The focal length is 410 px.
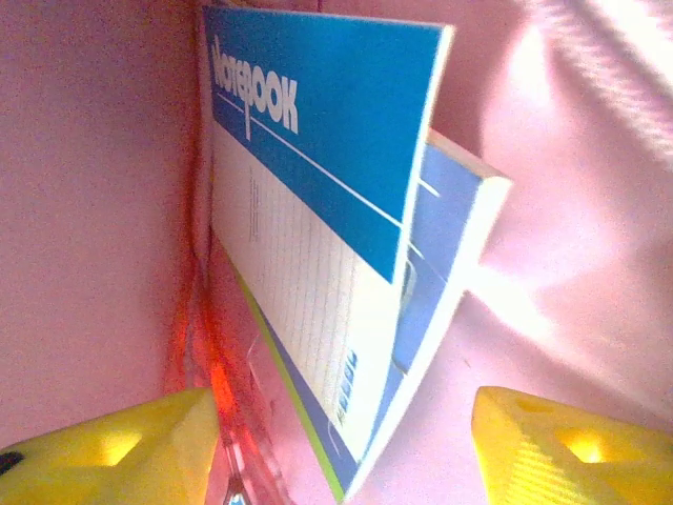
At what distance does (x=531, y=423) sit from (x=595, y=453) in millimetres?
12

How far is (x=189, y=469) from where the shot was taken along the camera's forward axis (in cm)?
7.9

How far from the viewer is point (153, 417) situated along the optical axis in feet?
0.249

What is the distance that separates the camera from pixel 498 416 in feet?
0.260

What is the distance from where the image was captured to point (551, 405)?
0.256ft

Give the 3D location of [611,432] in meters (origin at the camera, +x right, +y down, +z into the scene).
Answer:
(0.046, 0.030, 0.069)

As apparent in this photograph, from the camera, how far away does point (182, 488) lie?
0.248 feet

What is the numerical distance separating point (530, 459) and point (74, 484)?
0.070m

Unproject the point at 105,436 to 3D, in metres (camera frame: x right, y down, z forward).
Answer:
(-0.040, 0.031, 0.071)

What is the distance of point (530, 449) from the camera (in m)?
0.067

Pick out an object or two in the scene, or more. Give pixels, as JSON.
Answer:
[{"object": "thin blue-covered notebook", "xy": [314, 158]}]

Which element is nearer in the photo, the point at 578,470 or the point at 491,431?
the point at 578,470

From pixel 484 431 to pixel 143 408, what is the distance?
70 mm

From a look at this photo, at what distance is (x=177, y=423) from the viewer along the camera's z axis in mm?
74

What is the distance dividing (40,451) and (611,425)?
3.71 inches

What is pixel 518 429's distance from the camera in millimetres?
71
